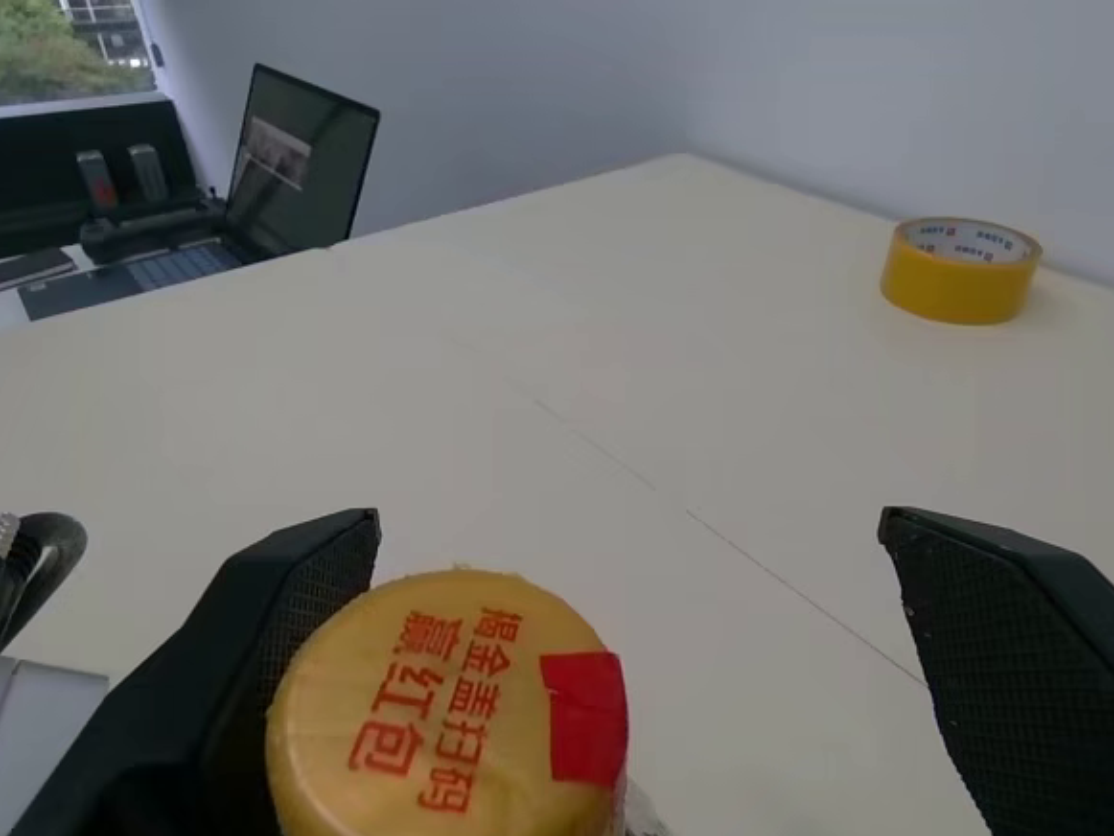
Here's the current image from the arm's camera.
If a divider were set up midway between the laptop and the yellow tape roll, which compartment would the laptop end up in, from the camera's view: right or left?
left
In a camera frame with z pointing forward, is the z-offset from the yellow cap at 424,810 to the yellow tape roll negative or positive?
positive
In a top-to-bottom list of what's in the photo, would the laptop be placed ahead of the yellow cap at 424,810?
yes
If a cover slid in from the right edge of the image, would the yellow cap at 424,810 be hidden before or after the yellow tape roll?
after
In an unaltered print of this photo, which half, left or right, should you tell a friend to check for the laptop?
left
